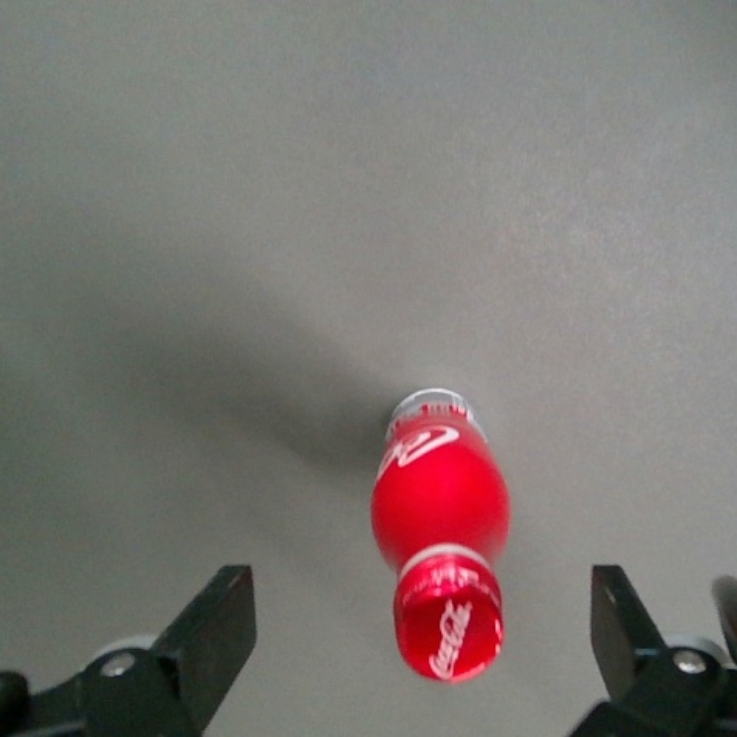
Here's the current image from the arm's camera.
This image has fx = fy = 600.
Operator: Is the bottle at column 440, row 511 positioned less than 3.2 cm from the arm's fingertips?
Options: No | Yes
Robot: Yes
